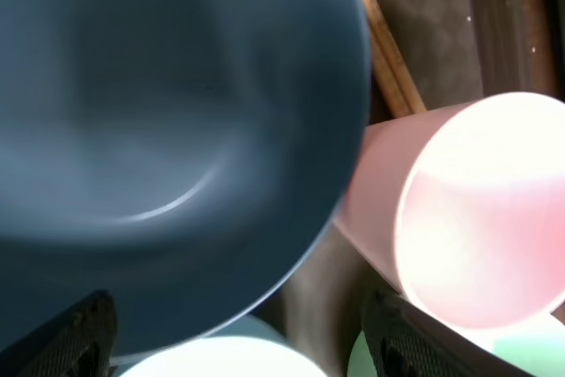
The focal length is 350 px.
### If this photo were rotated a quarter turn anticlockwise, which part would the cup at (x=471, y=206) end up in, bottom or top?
Top

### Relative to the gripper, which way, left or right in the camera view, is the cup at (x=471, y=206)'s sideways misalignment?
Right

